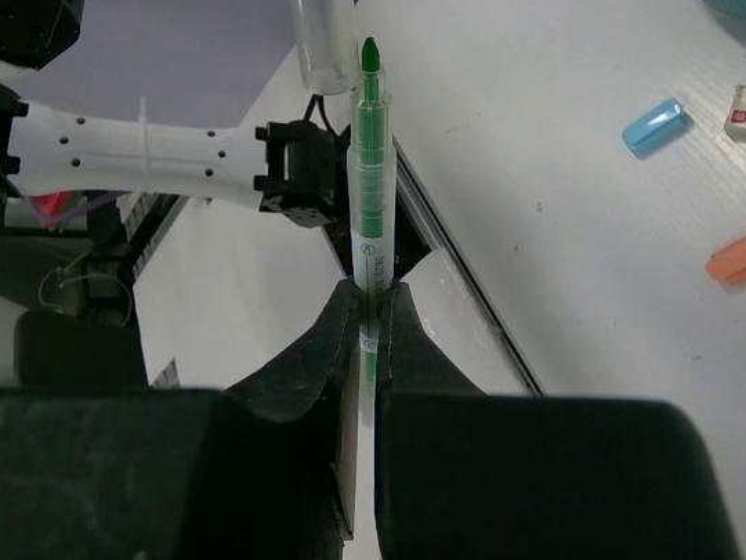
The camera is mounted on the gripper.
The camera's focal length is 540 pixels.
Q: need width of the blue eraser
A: approx. 2.6 cm
